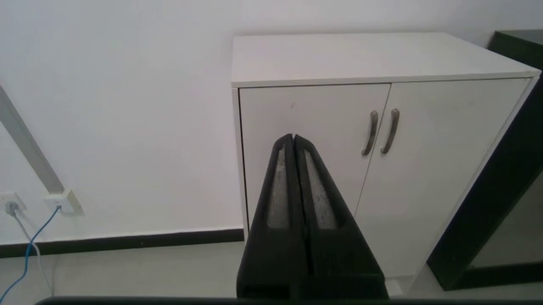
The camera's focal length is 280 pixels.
> For the log: distance between the handles at (391,132) and the spot at (61,256), in cm? A rough figure will do.
~108 centimetres
> Could you work out the distance between the spot at (302,22) and the spot at (267,41), in cm? A rough figure will do.
~10 centimetres
> How much distance lies between the spot at (69,143) and the spot at (512,26), point to point, in cm? A rough figure will do.
~109 centimetres
> In this picture, how far from the camera is the spot at (69,143), in cm? A rough figure will do.
~70 centimetres
> quick q: the handles at (391,132) farther from cam than the spot at (61,256)? (yes/no)
No
> what depth is the spot at (267,41) at
[cm] A rough figure will do.
~54 centimetres
